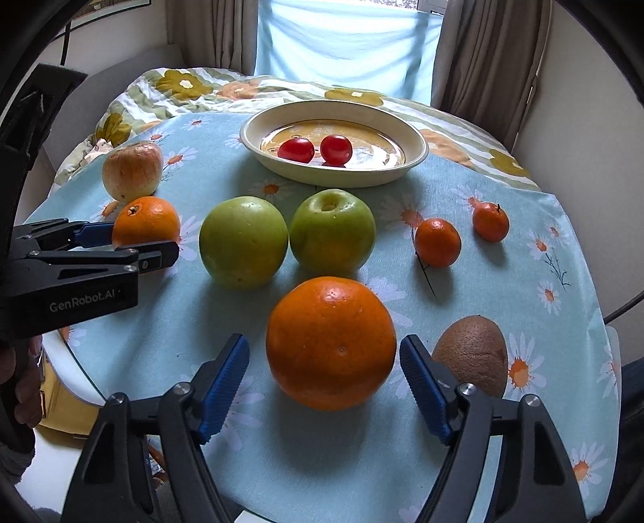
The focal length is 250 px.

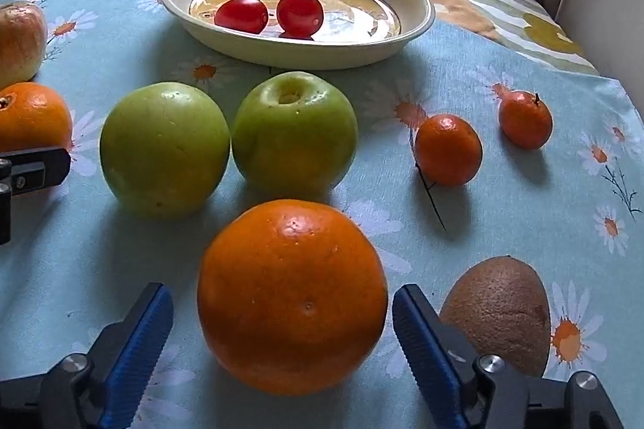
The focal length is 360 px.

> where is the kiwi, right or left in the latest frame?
Right
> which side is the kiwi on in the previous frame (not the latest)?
Right
